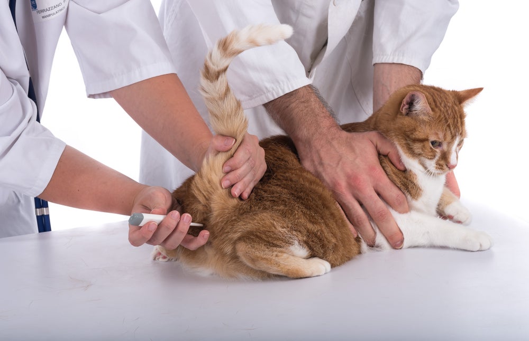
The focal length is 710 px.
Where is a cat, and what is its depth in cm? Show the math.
Pixel: (303, 201)
Edges: (179, 204), (456, 162)
Size in pixels = sqrt((456 - 179)^2 + (204 - 162)^2) = 280 px
Actual size: about 40.0 cm
Depth = focal length * actual size / size in pixels = 710 * 40.0 / 280 = 101.4 cm
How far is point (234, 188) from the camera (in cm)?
96.0
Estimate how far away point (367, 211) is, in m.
1.087
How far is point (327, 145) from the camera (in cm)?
109.3
